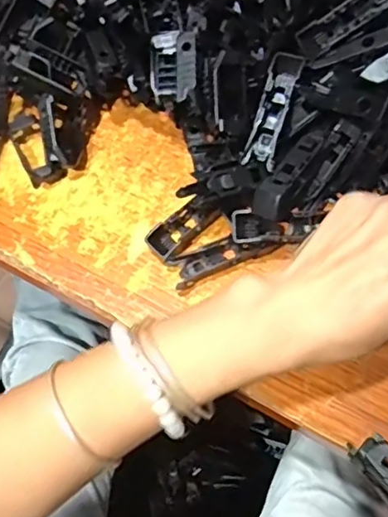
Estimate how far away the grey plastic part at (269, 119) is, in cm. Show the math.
Endpoints: (290, 54), (257, 162)
Real span ≈ 6.7 cm
Apparent span = sqrt((290 - 257)^2 + (162 - 54)^2) = 113 px
Focal length ≈ 570 px
Depth = focal length * real span / apparent span = 570 * 6.7 / 113 = 33.8 cm
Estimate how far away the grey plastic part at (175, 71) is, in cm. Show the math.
Endpoints: (177, 30), (177, 102)
Real span ≈ 4.3 cm
Apparent span = 102 - 30 = 72 px
Depth = focal length * real span / apparent span = 570 * 4.3 / 72 = 34.0 cm
